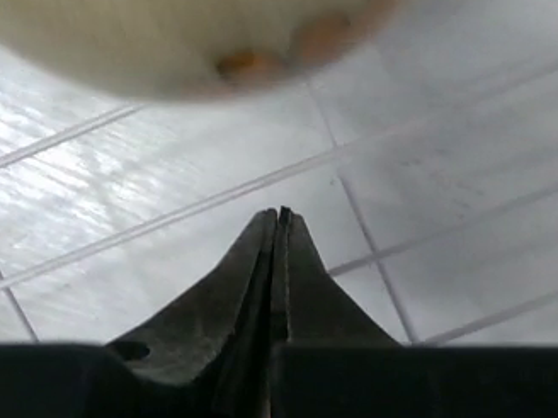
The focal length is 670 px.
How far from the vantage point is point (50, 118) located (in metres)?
0.192

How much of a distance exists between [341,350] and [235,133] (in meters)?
0.161

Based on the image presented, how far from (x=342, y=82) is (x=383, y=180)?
3.2 cm

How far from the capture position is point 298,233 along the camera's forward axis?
131 mm

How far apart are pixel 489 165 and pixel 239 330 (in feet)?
0.427

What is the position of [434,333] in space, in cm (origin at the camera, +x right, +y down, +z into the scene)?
(4.9, 3.9, 21.1)

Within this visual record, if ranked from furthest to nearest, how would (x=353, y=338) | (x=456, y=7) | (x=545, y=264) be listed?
1. (x=545, y=264)
2. (x=456, y=7)
3. (x=353, y=338)

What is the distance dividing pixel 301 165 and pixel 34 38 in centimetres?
9.8

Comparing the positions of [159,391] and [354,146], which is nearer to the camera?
[159,391]

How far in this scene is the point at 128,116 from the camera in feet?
0.629

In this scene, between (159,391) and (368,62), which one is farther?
(368,62)

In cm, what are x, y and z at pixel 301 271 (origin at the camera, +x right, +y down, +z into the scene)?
(0.4, 1.0, 10.8)

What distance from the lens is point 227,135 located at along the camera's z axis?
19.3 centimetres

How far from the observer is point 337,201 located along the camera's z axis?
0.650 feet

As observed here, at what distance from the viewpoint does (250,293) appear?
0.327 ft

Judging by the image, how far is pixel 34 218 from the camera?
0.201 m

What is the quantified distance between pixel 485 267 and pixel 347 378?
0.595 feet

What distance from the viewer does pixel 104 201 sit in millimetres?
199

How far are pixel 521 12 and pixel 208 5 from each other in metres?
0.114

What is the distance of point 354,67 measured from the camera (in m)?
0.187

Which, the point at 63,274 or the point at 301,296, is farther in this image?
the point at 63,274

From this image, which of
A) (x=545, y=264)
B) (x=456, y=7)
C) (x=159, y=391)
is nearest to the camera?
(x=159, y=391)

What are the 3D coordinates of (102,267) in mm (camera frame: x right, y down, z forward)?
(-53, 17, 205)
